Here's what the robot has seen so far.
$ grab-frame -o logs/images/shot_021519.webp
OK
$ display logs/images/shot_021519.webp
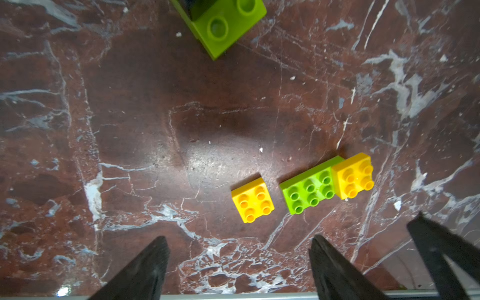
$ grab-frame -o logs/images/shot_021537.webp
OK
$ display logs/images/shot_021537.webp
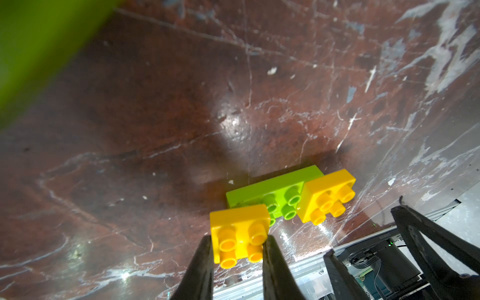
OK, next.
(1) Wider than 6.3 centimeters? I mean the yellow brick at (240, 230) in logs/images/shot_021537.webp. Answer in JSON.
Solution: {"estimate": false}
